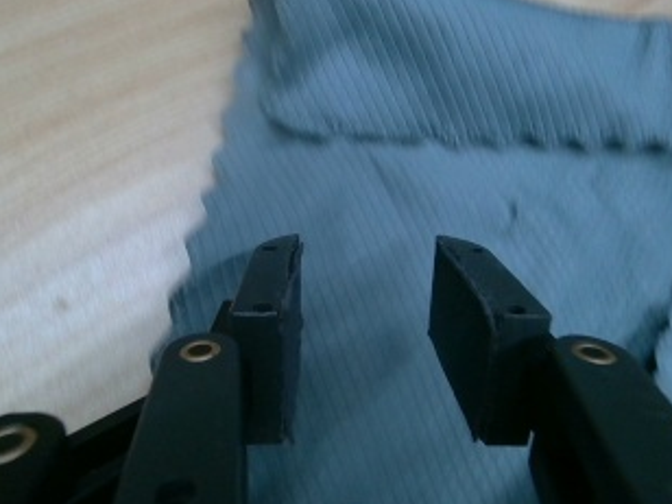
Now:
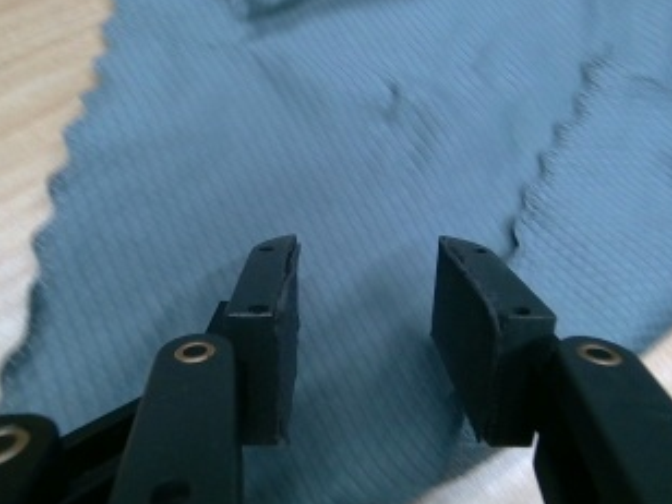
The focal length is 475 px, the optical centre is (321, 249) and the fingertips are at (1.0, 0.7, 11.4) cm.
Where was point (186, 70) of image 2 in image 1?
[305, 171]
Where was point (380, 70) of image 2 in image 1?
[498, 182]
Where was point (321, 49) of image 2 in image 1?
[441, 163]
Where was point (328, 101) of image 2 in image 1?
[445, 215]
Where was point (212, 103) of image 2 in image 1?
[328, 208]
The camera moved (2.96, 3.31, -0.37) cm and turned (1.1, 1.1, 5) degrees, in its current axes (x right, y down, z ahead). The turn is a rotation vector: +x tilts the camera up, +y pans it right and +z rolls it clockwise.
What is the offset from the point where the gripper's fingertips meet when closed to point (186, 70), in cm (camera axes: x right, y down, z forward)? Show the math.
In image 1: (305, 171)
Lens distortion: small
Corrected for the turn = (305, 171) rotated by (-1.1, -1.1, -5) degrees = (290, 182)
Parallax in y = 182 − 70 = 112 px
Pixels from centre = 182 − 249 = -67 px
Depth = (focal length × move down − pixels from centre × move ahead) ÷ parallax = (475 × 3.31 − (-67) × (-0.37)) ÷ 112 = (1572.25 − 24.79) ÷ 112 = 1547.46 ÷ 112 = 13.8 cm
Right of the camera = (x − centre x) × depth ÷ focal length = (186 − 321) × 13.8 ÷ 475 = -3.9 cm
Down from the camera = (y − centre y) × depth ÷ focal length = (70 − 249) × 13.8 ÷ 475 = -5.2 cm
Offset = (right, down, depth) − fingertips = (-3.9, -5.2, 13.8) − (1.0, 0.7, 11.4) = (-4.9, -5.9, 2.4) cm
Between the fingers? no
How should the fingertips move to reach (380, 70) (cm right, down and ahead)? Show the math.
In image 1: (498, 182)
Lens distortion: small
Corrected for the turn = (498, 182) rotated by (-1.1, -1.1, -5) degrees = (481, 177)
Parallax in y = 177 − 70 = 107 px
Pixels from centre = 177 − 249 = -72 px
Depth = (focal length × move down − pixels from centre × move ahead) ÷ parallax = (475 × 3.31 − (-72) × (-0.37)) ÷ 107 = (1572.25 − 26.64) ÷ 107 = 1545.61 ÷ 107 = 14.4 cm
Right of the camera = (x − centre x) × depth ÷ focal length = (380 − 321) × 14.4 ÷ 475 = 1.8 cm
Down from the camera = (y − centre y) × depth ÷ focal length = (70 − 249) × 14.4 ÷ 475 = -5.4 cm
Offset = (right, down, depth) − fingertips = (1.8, -5.4, 14.4) − (1.0, 0.7, 11.4) = (0.8, -6.1, 3.0) cm
Between the fingers? no
